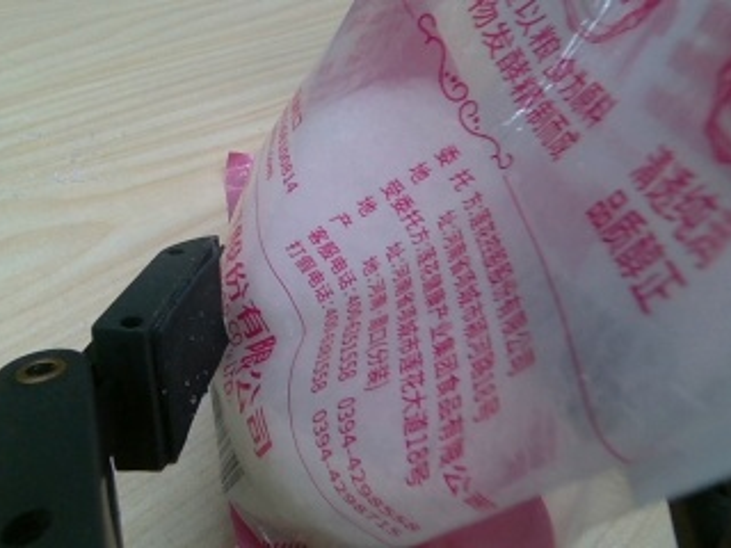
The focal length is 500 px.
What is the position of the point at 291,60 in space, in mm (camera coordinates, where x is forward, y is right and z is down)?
(244, -37, -106)

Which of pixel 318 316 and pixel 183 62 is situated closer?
pixel 318 316

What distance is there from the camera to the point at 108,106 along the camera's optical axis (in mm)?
198

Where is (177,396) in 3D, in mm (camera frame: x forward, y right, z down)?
(71, -28, 18)

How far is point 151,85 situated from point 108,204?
2.92 inches

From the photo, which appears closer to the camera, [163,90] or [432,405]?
[432,405]

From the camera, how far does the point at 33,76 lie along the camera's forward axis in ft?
0.658

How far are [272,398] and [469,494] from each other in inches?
1.35

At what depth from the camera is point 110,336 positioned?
0.066 metres

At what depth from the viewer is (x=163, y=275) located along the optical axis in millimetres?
80

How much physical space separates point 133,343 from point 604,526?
127mm

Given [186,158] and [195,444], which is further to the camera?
[186,158]

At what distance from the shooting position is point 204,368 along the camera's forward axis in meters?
0.081

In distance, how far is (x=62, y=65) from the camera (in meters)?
0.209

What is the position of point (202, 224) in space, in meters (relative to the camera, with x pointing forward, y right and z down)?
(0.169, -0.057, -0.017)

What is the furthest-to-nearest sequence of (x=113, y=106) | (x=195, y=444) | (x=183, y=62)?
(x=183, y=62) → (x=113, y=106) → (x=195, y=444)

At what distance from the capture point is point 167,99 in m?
0.208

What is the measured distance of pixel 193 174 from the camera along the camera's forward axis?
0.600ft

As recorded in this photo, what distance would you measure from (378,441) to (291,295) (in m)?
0.028

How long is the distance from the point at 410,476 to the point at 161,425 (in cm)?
3.5

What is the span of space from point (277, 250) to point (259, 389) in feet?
0.079

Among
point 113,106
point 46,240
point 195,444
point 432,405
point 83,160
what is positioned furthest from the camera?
point 113,106

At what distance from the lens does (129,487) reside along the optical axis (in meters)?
0.116
